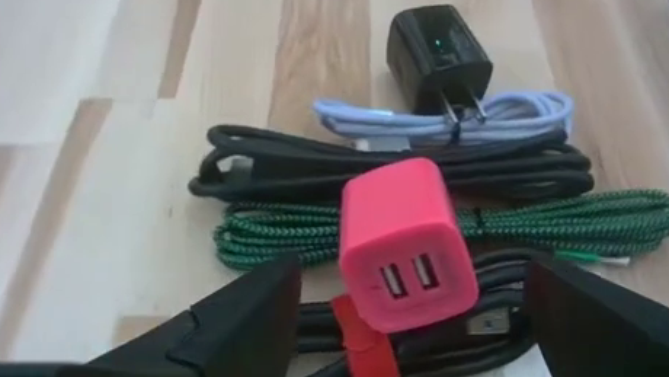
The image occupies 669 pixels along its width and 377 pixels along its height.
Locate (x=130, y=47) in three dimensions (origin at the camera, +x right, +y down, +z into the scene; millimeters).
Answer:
(-102, -70, 243)

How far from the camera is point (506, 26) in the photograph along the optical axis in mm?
239

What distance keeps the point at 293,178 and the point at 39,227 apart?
0.339 feet

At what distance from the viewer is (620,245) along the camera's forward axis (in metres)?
0.162

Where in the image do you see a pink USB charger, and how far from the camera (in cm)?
[407, 258], 12.2 cm

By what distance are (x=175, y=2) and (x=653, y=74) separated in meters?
0.248

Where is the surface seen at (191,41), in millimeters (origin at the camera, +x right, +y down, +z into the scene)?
(-72, -74, 243)

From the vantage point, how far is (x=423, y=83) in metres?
0.186

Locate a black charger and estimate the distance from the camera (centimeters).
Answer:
(439, 56), 18.7 centimeters

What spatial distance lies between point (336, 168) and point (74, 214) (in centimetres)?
10.7

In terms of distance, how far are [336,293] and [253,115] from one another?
0.301ft

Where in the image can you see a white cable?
(514,114)

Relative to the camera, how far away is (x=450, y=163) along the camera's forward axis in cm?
17.7

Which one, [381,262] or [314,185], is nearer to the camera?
[381,262]

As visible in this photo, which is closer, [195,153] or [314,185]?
[314,185]

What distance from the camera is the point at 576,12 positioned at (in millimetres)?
242

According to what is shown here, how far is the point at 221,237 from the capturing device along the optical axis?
173 mm

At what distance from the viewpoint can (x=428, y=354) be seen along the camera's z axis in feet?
0.476

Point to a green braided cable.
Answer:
(485,232)

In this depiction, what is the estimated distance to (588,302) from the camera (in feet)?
0.253

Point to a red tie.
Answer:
(371, 354)

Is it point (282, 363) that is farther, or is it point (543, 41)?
point (543, 41)
